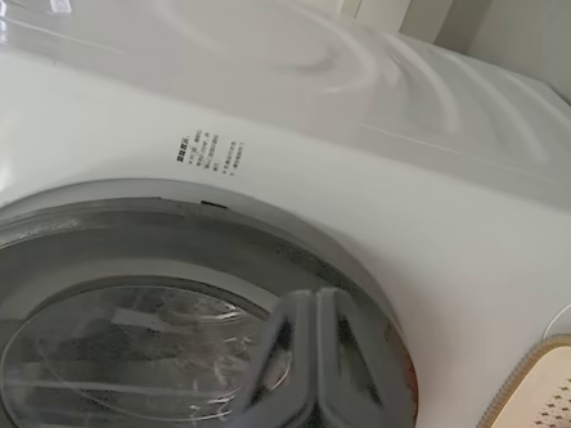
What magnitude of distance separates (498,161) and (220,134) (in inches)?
10.30

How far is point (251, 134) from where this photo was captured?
1.598ft

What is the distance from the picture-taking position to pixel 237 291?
0.509 m

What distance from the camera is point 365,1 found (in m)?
1.404

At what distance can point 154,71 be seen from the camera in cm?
51.5

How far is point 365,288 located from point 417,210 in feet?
0.249

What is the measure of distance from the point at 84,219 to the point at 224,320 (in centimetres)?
15.4

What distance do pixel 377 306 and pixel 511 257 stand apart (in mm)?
125

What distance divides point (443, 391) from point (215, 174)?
28.9 centimetres

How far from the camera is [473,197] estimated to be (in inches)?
20.00

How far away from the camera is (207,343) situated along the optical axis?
1.898 ft

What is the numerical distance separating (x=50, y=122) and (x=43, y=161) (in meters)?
0.030

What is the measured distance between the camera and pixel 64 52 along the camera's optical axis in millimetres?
490

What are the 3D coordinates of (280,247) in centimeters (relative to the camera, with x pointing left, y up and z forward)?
(0.4, -2.6, 49.5)

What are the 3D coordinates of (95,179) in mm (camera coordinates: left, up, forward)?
(146, 26, 491)

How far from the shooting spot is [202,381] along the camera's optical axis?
0.609 m

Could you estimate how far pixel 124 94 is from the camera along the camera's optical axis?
47.5 cm

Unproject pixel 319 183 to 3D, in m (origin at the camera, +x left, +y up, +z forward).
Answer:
(-0.026, 0.024, 0.501)
